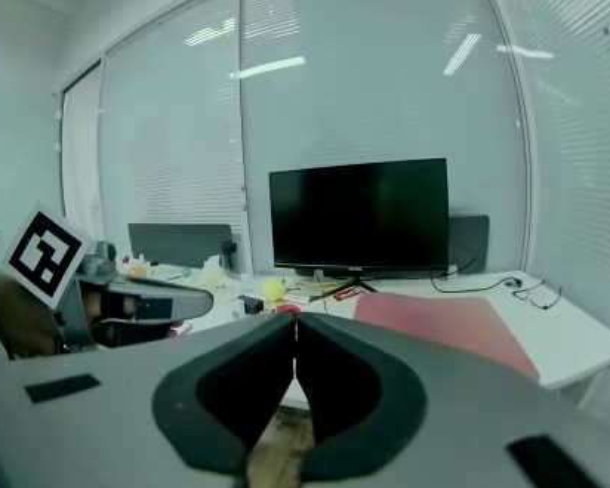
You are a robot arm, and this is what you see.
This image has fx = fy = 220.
Q: From the spot at pixel x=199, y=25, how far is the spot at pixel x=277, y=130 in inches? Format: JSON
A: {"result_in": 33.1}
Q: Give a pixel on the monitor, and its distance along the optical axis in inches. Format: JSON
A: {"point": [360, 213], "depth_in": 28.8}
